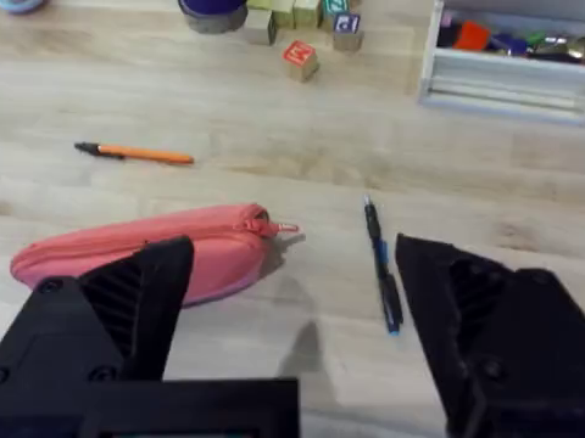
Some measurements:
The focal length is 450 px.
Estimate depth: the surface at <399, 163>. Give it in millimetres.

480 millimetres

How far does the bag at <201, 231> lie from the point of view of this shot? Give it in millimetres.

384 millimetres

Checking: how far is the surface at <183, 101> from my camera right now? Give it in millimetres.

543 millimetres

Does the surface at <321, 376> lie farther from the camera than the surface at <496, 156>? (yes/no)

no

